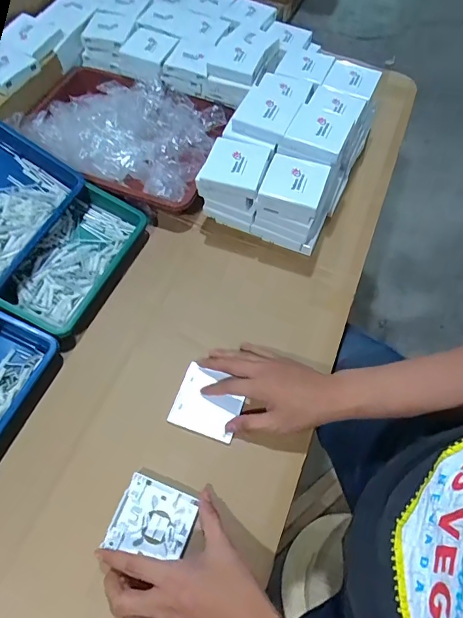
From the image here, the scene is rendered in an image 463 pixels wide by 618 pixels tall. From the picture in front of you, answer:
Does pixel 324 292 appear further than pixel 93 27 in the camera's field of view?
No

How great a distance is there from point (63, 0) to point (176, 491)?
845 millimetres

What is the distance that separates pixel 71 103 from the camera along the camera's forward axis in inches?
27.91

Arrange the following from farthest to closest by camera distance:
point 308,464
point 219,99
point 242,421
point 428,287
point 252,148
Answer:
point 428,287 → point 308,464 → point 219,99 → point 252,148 → point 242,421

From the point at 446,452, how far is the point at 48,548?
46.5cm

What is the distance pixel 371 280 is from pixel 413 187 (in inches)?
14.78

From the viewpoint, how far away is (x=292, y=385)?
49.8cm

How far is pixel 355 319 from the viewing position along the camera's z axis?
148.7 cm

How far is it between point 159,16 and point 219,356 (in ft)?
2.123

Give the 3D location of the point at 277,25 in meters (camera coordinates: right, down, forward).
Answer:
(0.085, -0.525, 0.752)

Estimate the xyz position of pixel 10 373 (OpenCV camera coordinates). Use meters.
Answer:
(-0.286, 0.083, 0.546)

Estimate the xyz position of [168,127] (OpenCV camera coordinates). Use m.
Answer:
(-0.109, -0.316, 0.715)

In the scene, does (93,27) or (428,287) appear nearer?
(93,27)

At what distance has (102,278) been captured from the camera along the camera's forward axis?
624 millimetres

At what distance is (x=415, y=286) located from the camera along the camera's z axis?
158.0cm

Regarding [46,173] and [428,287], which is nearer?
[46,173]

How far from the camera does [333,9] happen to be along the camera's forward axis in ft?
5.788

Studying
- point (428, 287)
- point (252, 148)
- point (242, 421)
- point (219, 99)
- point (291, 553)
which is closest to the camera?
point (242, 421)

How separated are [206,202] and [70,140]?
248 millimetres

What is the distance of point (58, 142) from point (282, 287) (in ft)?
1.405

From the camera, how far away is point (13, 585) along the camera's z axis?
0.481 m

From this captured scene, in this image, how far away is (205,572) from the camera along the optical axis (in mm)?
420

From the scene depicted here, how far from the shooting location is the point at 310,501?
1.137 m
